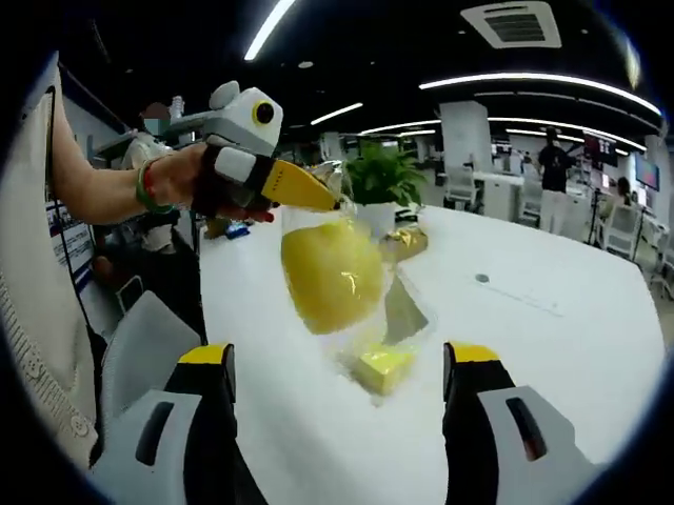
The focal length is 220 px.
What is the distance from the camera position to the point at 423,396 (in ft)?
0.79

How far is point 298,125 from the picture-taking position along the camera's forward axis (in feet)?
16.68

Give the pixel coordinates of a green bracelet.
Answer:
(144, 180)

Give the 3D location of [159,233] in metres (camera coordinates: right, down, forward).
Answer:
(-0.860, -0.079, 0.815)

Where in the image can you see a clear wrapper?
(384, 367)

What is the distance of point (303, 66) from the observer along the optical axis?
2767 millimetres

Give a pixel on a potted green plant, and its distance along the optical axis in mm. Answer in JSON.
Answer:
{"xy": [384, 190], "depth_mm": 732}

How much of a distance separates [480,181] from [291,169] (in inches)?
132.63

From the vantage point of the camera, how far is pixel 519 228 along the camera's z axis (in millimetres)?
727

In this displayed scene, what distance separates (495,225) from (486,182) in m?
2.28

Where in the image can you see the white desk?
(549, 348)

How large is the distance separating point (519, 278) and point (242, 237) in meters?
1.16

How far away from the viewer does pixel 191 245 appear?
96.8 centimetres

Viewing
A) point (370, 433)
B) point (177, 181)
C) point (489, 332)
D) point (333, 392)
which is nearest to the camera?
point (177, 181)

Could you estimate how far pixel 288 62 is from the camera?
255.6cm

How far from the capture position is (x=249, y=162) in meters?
0.14

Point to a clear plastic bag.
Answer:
(363,285)

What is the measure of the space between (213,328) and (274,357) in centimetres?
18.7

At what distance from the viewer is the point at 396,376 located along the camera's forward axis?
263 mm

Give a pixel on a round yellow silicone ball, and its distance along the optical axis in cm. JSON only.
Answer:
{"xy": [332, 271], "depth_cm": 13.3}

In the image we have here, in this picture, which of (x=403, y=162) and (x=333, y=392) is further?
(x=403, y=162)

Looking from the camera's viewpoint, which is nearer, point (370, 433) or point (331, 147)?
point (370, 433)

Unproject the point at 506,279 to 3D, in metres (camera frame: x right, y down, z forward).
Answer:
(0.426, 0.076, 0.444)
